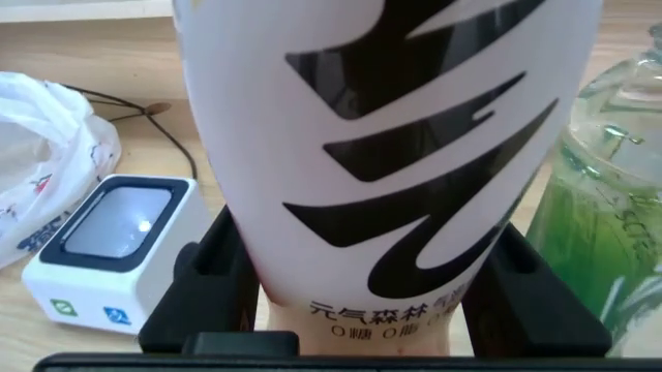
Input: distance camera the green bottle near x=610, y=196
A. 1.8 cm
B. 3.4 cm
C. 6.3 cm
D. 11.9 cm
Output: D
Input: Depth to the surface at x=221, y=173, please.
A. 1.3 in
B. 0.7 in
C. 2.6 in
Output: C
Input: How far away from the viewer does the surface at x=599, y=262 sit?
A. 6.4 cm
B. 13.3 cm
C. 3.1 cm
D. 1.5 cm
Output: B
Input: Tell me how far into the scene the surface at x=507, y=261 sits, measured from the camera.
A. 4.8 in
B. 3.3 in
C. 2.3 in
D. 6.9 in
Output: B
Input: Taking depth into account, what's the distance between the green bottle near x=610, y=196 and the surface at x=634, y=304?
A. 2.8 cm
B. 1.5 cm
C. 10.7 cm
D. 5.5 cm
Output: D
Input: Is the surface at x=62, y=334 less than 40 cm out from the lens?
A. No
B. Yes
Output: B
